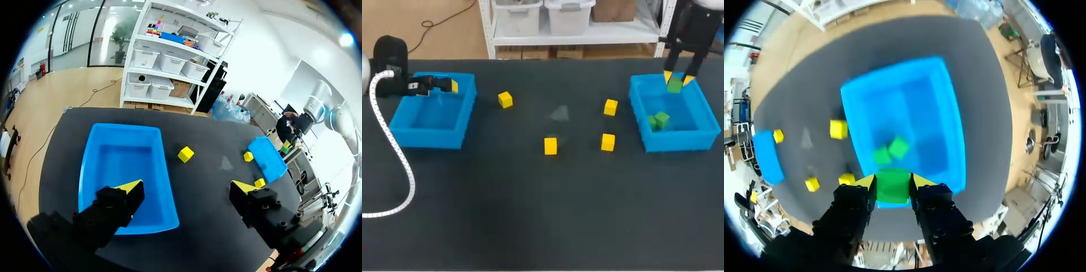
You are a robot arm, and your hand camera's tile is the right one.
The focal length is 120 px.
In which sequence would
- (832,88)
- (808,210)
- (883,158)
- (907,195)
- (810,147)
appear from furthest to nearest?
1. (808,210)
2. (810,147)
3. (832,88)
4. (883,158)
5. (907,195)

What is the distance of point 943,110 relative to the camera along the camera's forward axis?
8.13 inches

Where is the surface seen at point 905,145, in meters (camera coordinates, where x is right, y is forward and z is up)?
(0.014, 0.210, -0.022)

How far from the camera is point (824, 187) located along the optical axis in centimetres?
28.8

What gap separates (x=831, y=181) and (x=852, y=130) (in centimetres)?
20.9

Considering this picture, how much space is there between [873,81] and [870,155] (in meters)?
0.135

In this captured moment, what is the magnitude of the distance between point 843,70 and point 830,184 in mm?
309

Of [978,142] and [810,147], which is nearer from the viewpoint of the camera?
[978,142]

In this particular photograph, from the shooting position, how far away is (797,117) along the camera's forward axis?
265mm

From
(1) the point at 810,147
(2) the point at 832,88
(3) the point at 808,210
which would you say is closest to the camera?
(2) the point at 832,88

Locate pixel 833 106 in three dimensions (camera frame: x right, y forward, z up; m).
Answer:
(-0.151, 0.249, 0.062)

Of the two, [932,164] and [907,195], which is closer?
[907,195]

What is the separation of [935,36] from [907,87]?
0.158 meters

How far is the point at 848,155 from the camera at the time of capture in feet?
0.865

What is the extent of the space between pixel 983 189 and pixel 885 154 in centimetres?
29.2

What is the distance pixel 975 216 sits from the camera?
0.258 m

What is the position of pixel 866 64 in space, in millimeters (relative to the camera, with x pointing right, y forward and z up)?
(-70, 228, 150)

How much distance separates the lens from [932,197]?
0.238 feet

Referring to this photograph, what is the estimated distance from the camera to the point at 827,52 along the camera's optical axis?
0.745ft

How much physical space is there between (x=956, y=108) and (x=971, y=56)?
174mm

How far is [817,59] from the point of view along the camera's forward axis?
0.232 metres

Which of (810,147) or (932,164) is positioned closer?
(932,164)

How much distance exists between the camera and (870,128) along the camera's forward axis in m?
0.244
